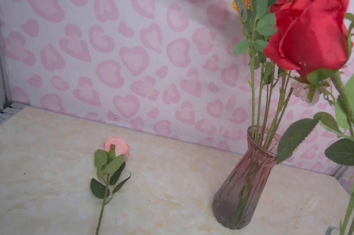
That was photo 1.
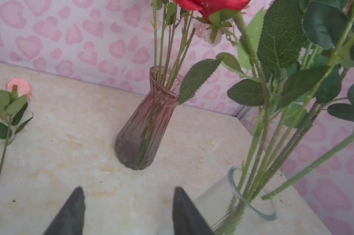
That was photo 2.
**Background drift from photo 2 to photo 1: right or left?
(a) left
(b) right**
b

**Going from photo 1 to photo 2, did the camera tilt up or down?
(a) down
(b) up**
a

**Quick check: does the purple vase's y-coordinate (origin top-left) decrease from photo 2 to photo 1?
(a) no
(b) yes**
a

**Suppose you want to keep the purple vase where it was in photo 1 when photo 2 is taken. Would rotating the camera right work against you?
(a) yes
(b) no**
a

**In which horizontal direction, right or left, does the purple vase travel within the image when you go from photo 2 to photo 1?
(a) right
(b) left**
a

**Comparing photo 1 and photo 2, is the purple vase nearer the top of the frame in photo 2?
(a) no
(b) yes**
b

